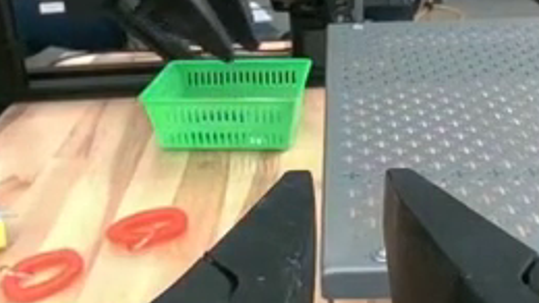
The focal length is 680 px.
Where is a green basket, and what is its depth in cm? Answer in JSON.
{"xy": [224, 106], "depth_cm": 61.5}
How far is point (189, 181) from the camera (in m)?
0.584
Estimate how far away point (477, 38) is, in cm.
47.4
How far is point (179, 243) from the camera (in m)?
0.495
